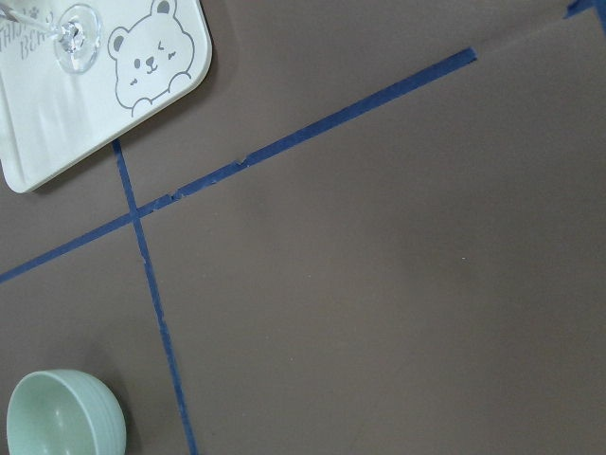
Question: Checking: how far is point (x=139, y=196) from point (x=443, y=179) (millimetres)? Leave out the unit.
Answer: 281

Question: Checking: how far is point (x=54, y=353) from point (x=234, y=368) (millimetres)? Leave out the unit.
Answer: 244

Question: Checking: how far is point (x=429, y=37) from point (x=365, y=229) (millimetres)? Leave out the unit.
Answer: 137

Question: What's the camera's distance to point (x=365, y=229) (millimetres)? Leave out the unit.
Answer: 318

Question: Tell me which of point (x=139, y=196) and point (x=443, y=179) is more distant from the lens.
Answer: point (x=139, y=196)

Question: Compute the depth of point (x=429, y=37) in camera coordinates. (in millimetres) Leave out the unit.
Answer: 294

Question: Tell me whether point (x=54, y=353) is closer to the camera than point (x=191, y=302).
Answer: No

